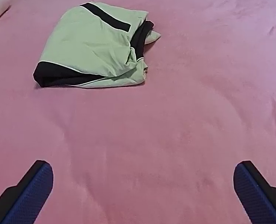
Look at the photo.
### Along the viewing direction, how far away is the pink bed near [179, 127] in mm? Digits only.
430

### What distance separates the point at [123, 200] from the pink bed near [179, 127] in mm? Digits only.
172

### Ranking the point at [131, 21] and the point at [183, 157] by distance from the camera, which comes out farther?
point at [131, 21]

